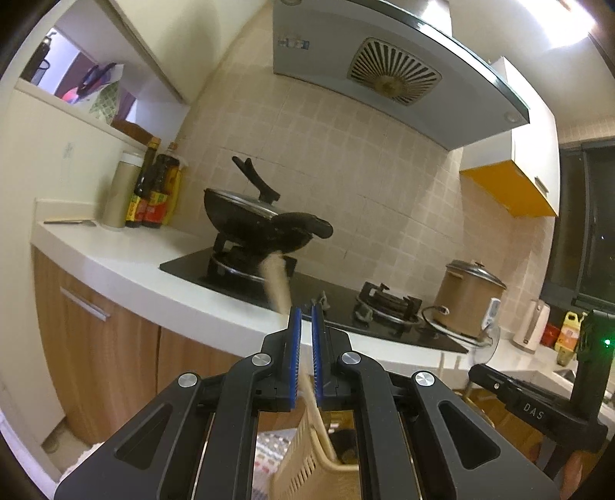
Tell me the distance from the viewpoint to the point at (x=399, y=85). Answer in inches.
The range from the camera to the point at (x=399, y=85) is 24.7 in.
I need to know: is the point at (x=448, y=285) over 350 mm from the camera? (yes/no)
yes
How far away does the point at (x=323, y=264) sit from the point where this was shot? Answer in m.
From the lens, the point at (x=323, y=264) is about 0.914 m away.
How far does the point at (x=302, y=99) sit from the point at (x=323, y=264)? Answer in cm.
As the crow flies, the point at (x=323, y=264) to the point at (x=302, y=99) is 68.6 cm.
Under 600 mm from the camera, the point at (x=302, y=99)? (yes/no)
no
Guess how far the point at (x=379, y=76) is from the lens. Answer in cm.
Relative to the camera, the point at (x=379, y=76) sits at a depth of 63.4 cm.
